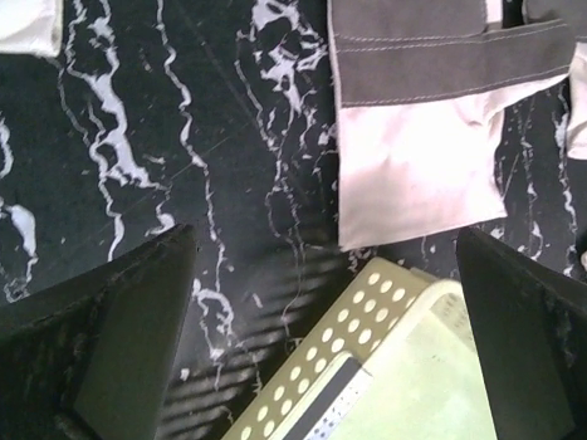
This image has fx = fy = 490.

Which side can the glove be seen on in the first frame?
right
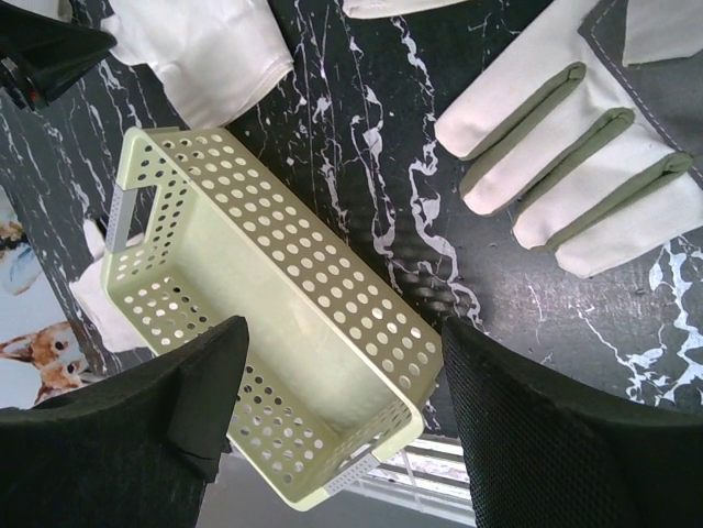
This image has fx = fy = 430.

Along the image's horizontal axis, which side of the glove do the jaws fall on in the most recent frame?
left
